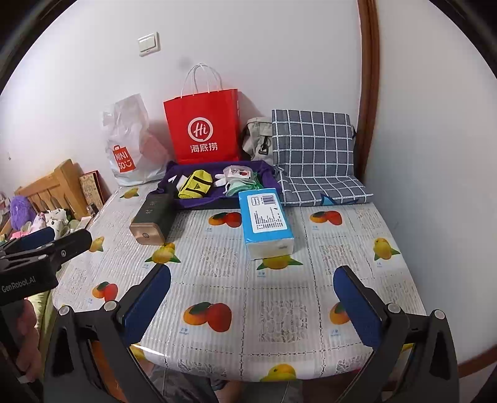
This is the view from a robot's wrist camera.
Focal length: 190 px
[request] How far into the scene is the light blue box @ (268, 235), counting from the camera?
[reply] about 34.2 centimeters
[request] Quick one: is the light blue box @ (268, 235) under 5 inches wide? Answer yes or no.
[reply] yes
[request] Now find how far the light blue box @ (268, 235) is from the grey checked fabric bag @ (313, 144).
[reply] about 35.2 centimeters
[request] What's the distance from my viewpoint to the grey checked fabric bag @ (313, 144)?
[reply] about 53.9 centimeters
